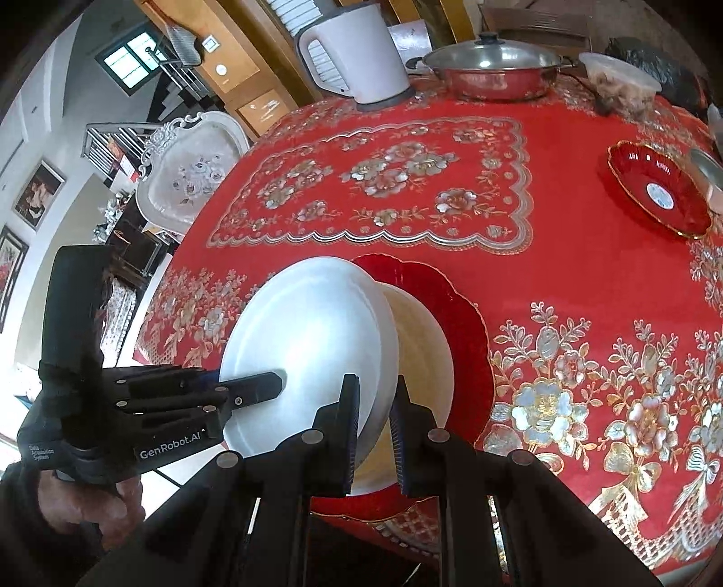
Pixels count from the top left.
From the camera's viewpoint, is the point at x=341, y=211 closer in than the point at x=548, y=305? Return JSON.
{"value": false}
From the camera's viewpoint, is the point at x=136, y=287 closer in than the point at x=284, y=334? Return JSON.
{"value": false}
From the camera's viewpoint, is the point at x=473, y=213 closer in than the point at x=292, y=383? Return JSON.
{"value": false}
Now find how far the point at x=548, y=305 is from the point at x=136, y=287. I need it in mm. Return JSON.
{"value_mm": 3749}
